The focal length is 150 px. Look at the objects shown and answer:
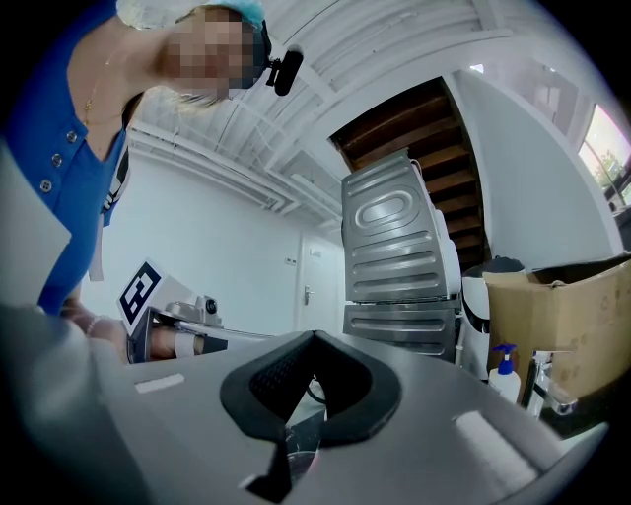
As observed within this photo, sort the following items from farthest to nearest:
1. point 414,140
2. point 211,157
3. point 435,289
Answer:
1. point 211,157
2. point 414,140
3. point 435,289

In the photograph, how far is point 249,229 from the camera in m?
1.937

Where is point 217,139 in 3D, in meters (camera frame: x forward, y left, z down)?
(1.332, 1.194, -1.417)

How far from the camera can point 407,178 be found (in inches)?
25.59

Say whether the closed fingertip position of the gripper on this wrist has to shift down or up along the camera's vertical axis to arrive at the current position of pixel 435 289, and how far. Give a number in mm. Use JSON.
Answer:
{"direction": "down", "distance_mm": 75}

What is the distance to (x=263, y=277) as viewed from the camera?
1.964 m

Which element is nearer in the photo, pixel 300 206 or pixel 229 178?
pixel 229 178

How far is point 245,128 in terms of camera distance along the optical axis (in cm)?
127.5

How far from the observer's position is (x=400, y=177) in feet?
2.223

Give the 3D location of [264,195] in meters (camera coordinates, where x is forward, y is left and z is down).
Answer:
(2.054, 0.760, -0.900)

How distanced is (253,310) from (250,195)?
1.551 metres

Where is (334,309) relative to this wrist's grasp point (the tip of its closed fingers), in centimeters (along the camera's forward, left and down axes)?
(273.5, -37.7, 99.2)

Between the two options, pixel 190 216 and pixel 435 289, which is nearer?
pixel 435 289

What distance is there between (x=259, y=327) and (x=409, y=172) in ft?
7.103

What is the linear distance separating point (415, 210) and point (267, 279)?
1881mm

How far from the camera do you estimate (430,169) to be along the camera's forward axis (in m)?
1.153

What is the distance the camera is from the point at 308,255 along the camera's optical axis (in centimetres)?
261.2

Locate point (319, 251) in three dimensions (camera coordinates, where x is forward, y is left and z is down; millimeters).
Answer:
(2852, -76, -104)

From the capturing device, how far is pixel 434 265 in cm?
50.2

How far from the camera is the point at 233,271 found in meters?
1.685

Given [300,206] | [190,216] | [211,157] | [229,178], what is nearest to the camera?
[211,157]

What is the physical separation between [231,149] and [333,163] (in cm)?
131.1

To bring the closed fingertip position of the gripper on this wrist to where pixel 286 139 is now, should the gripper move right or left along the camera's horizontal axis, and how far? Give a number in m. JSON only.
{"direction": "left", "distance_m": 0.277}

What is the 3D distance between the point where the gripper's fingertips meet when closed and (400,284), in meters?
0.605

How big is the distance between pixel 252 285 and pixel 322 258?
1443mm

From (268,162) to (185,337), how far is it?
180.3 cm

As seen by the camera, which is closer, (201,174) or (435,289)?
(435,289)
